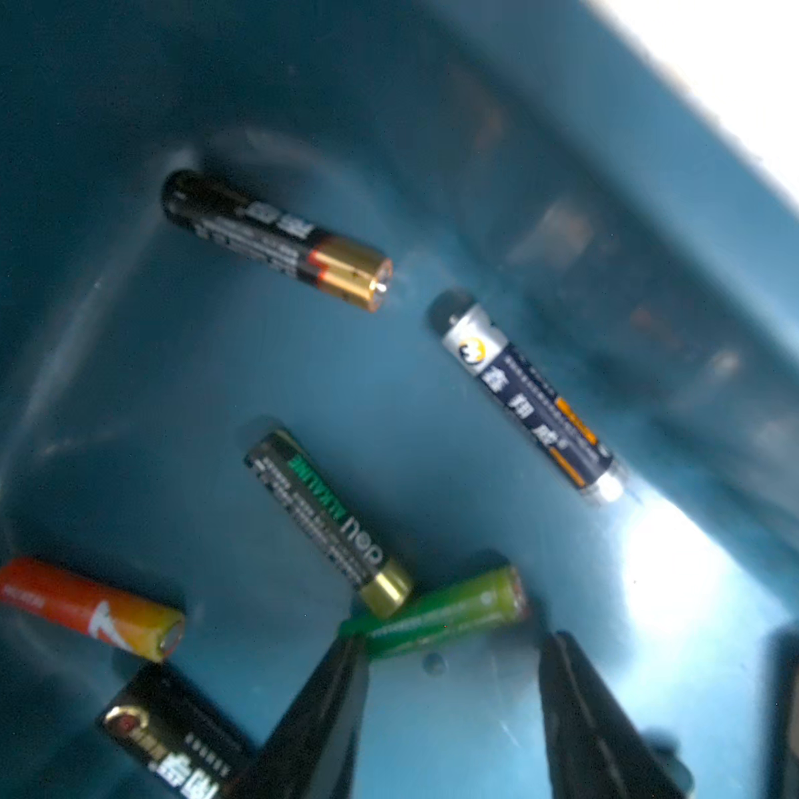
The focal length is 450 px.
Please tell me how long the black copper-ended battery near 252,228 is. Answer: That's around 5 cm.
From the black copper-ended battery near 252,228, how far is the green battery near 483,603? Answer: Estimated: 8 cm.
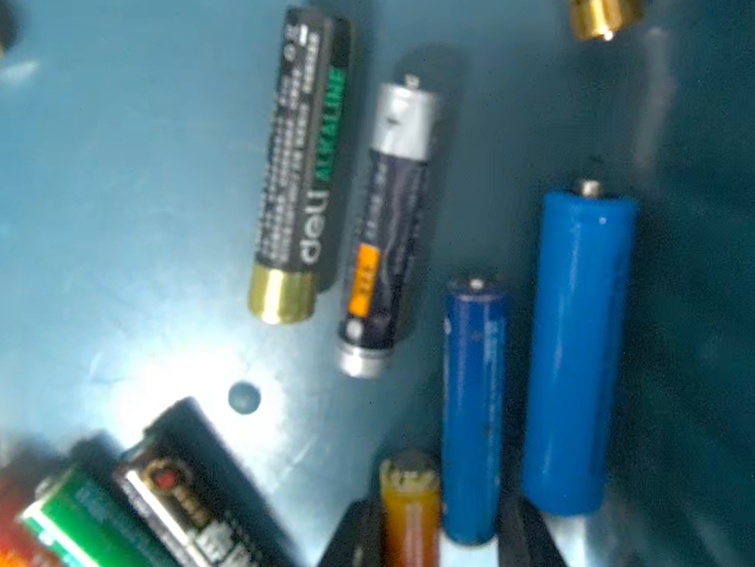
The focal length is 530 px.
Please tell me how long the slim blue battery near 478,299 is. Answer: That's around 4 cm.
